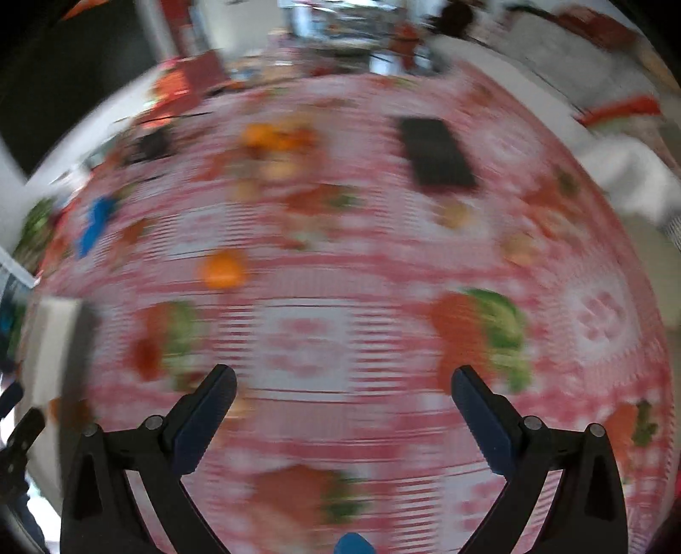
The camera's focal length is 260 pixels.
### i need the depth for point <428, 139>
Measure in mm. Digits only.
264

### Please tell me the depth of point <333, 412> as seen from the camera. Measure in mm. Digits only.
153

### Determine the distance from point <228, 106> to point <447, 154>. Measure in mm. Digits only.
456

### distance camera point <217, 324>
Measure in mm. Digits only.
187

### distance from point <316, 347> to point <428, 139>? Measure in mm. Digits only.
264

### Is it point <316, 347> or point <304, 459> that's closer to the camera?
point <304, 459>

